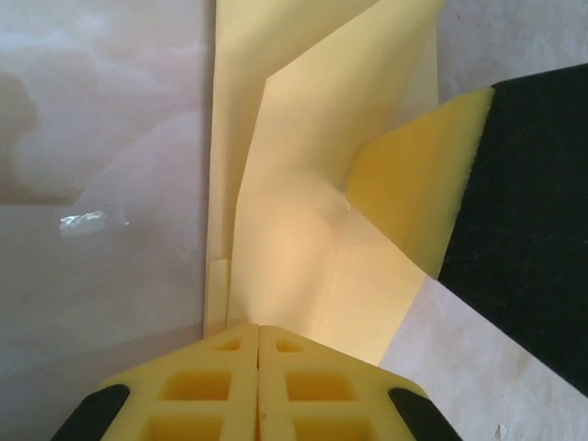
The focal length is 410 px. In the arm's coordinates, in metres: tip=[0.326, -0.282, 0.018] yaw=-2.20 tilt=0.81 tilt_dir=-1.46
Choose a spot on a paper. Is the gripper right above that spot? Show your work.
Paper: at (327, 42)
Where the gripper would land: (252, 341)
Gap right in the picture ≈ 0.021 m
Gap up in the picture ≈ 0.076 m
Picture right, in the arm's axes = (cos(yaw), sin(yaw)) = (cos(-2.20), sin(-2.20)) = (-0.589, -0.808)
Picture up, in the arm's axes = (-sin(yaw), cos(yaw)) = (0.808, -0.589)
Move = gap right × picture right + gap up × picture up = 0.021 × (-0.589, -0.808) + 0.076 × (0.808, -0.589) = (0.049, -0.062) m
New position = tip + move = (0.326, -0.282) + (0.049, -0.062) = (0.375, -0.344) m
Distance to move = √(0.049² + (-0.062)²) = 0.079 m
Lined up (within 0.02 m)? 0.079 ≥ 0.02, so no
